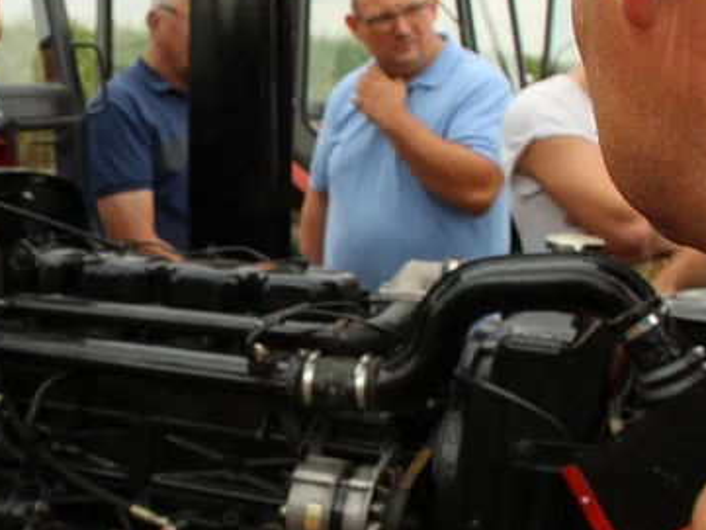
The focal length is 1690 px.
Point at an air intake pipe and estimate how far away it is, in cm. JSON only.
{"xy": [503, 298], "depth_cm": 246.7}
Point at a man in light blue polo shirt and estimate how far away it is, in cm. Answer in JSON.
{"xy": [407, 141], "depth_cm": 366.7}
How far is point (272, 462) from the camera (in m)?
2.79
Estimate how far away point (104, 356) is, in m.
2.84
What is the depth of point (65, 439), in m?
2.98
